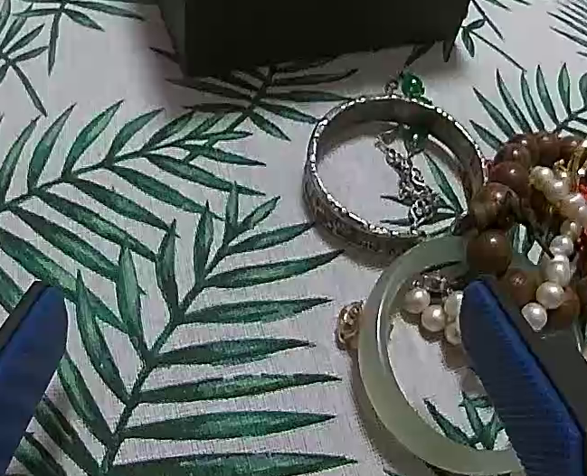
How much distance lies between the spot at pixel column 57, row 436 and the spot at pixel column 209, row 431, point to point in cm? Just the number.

3.8

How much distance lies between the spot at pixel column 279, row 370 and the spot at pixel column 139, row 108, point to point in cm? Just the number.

10.4

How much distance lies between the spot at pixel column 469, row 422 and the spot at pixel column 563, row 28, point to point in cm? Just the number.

22.2

